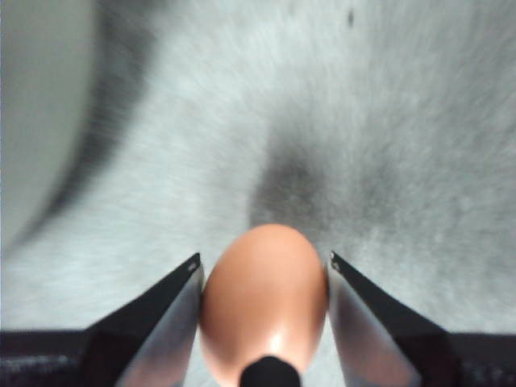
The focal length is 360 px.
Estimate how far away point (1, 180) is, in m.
0.12
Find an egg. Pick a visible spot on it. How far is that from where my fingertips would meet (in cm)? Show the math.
Where the fingertips would meet: at (264, 262), depth ≈ 13.4 cm
Egg: at (264, 306), depth ≈ 10.2 cm
Ahead = object depth - fingertip depth = 10.2 - 13.4 = -3.2 cm
Right of the fingertips ≈ 0.0 cm
Down from the fingertips ≈ 0.6 cm
Total distance = √(ahead² + right² + down²) = √((-3.2)² + 0.0² + 0.6²) = 3.3 cm
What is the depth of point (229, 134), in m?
0.16
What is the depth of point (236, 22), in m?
0.16
